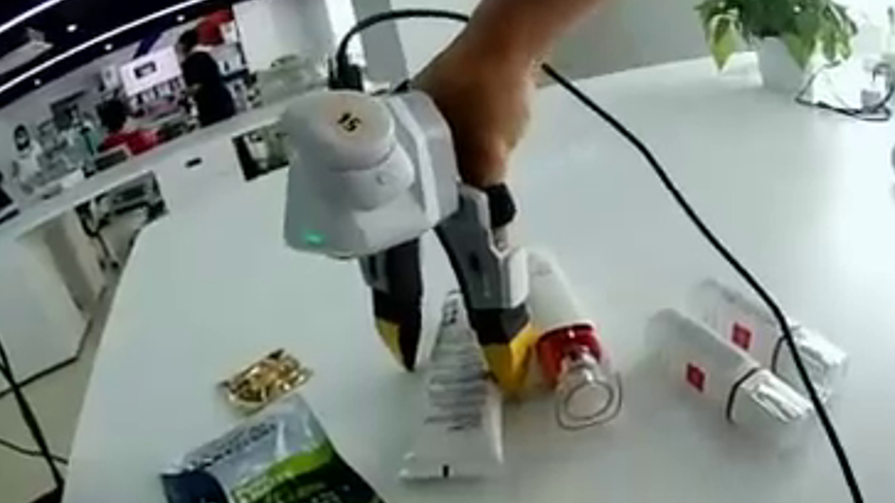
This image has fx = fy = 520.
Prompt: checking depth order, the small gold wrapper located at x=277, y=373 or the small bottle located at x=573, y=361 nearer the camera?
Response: The small bottle.

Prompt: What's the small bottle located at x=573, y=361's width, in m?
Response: Around 0.036 meters.

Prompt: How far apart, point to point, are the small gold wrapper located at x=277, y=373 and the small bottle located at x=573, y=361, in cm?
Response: Around 22.8 centimeters.

